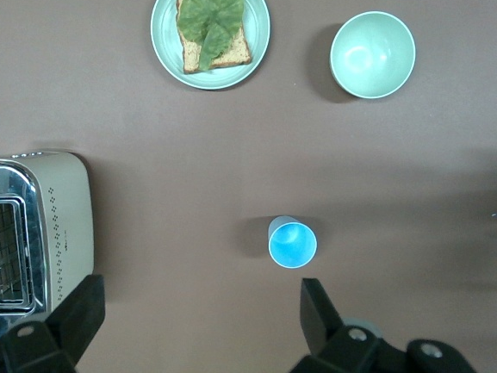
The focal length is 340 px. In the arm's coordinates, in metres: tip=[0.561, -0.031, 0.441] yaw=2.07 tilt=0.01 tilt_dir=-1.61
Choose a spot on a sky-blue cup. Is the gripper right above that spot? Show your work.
Sky-blue cup: at (293, 243)
Spot straight below the gripper: (221, 184)
Gap right in the image ≈ 0.125 m
Gap up in the image ≈ -0.105 m
Image right, in the arm's axes = (cos(yaw), sin(yaw)) = (cos(2.07), sin(2.07)) = (-0.479, 0.878)
Image up, in the arm's axes = (-sin(yaw), cos(yaw)) = (-0.878, -0.479)
Move = gap right · image right + gap up · image up = 0.125 · (-0.479, 0.878) + (-0.105) · (-0.878, -0.479) = (0.032, 0.160) m
Target = tip + move = (0.561, -0.031) + (0.032, 0.160) = (0.593, 0.129) m
Distance to move = √(0.032² + 0.160²) = 0.163 m
Lined up (within 0.02 m)? 0.163 ≥ 0.02, so no
